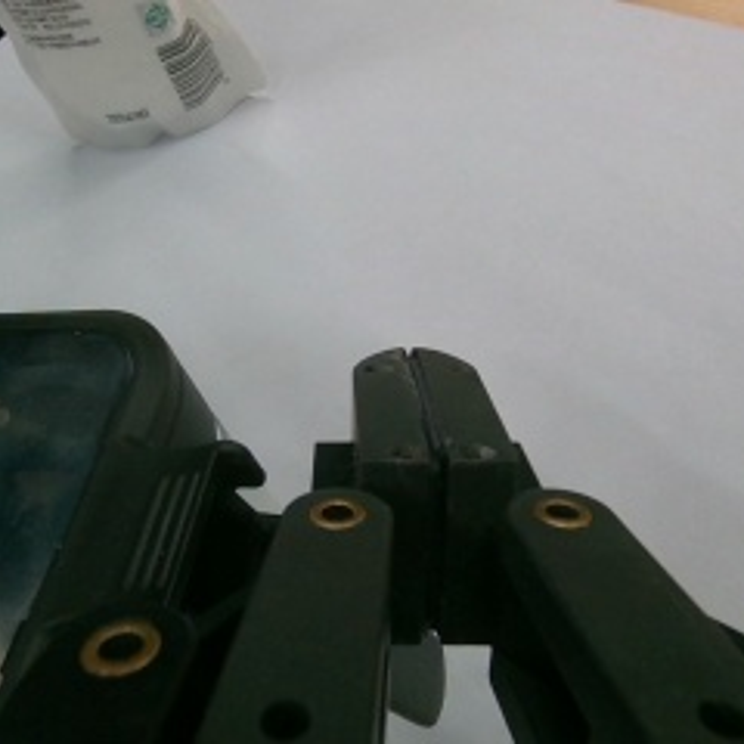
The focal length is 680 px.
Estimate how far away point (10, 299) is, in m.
0.262
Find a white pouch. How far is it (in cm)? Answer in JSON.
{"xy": [141, 66], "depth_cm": 27.1}
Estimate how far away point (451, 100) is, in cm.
27.9
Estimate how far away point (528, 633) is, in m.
0.068
